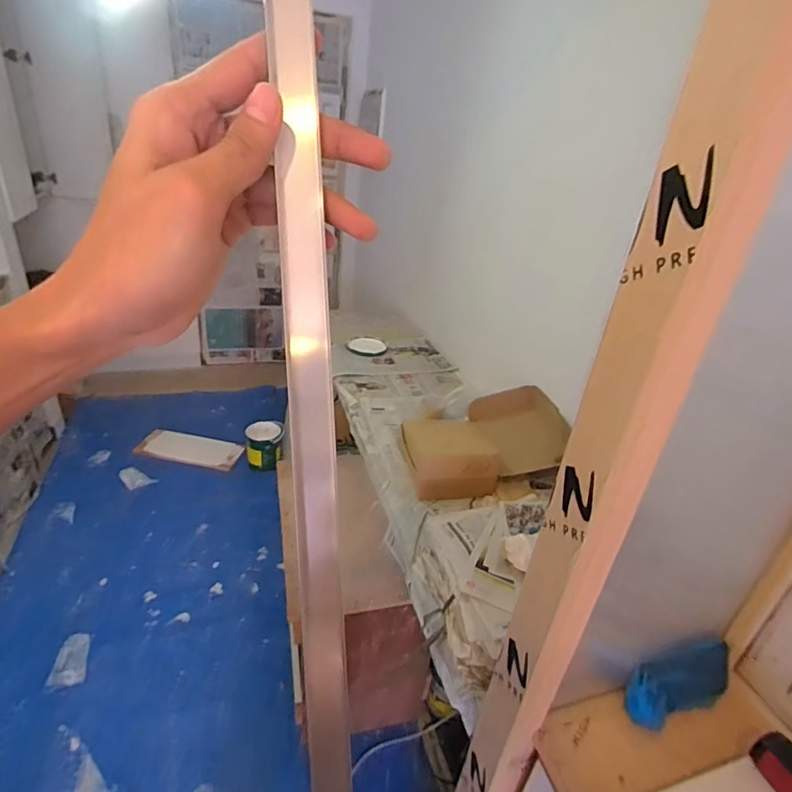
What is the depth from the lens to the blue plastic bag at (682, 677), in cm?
81.7
